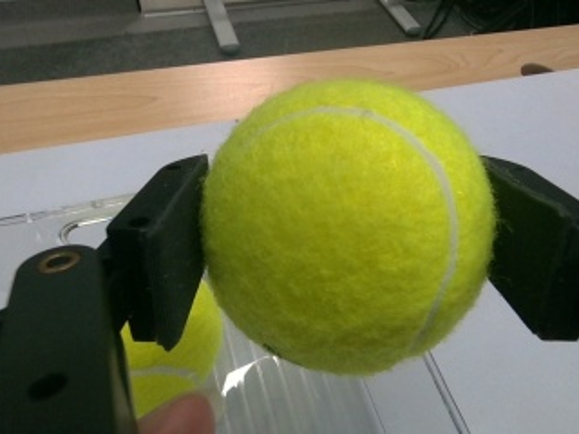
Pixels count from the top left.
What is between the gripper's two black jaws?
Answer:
A yellow-green tennis ball
I want to know how far the tray at (13, 248) is from the camera. Use cm. Leave out the unit.
Answer:
17.2
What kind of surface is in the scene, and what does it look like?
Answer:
It is a tabletop with a light wood-coloured edge and a white covering on it.
Estimate the camera's range to the point at (85, 165). Use cm. Leave out the unit.
Answer:
27.0
Which sits in front relative to the camera, the point at (393, 270) or the point at (485, 366)?
Answer:
point at (393, 270)
What depth would a depth sensor at the camera report for the ball at (342, 225), in cm? Leave out the unit.
Answer:
7.4
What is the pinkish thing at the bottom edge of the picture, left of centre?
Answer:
It looks like the tip of a person's finger or thumb.
